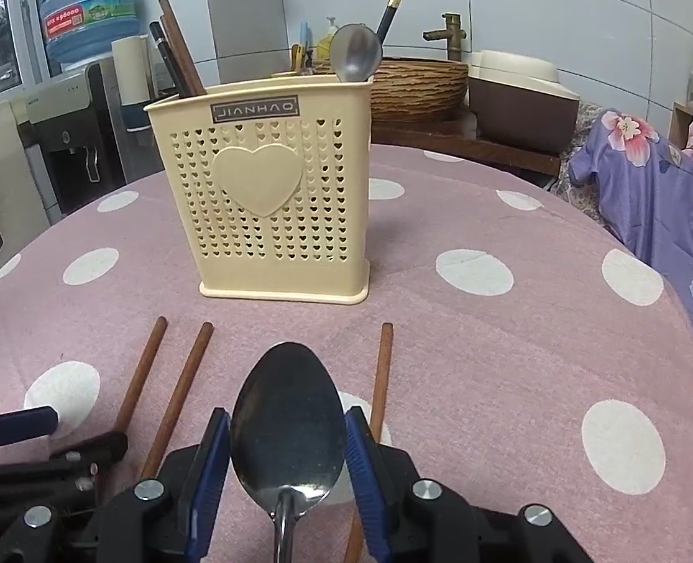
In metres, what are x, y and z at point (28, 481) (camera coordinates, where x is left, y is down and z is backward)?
(0.113, 0.071, -0.088)

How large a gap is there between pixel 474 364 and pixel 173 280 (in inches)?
9.98

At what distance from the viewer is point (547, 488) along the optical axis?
159 mm

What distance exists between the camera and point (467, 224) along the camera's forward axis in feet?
1.281

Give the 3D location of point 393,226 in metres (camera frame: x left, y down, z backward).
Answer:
(-0.048, -0.056, -0.385)

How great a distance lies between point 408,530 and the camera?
67 millimetres

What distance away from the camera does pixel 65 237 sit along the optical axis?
16.29 inches

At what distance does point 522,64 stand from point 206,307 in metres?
0.672

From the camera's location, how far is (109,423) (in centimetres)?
18.8

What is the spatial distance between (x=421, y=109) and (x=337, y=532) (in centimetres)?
82.0

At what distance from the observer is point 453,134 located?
72.6cm

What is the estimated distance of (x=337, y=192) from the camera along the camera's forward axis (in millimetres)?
233

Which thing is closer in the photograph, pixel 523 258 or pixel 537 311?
pixel 537 311

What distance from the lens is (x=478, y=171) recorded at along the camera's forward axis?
53.8 centimetres

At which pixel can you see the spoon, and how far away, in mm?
(289,417), 109 mm

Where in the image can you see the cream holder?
(283, 193)

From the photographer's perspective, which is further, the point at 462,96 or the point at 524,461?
the point at 462,96

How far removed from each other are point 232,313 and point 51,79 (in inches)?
36.53

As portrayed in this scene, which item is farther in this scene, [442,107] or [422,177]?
[442,107]
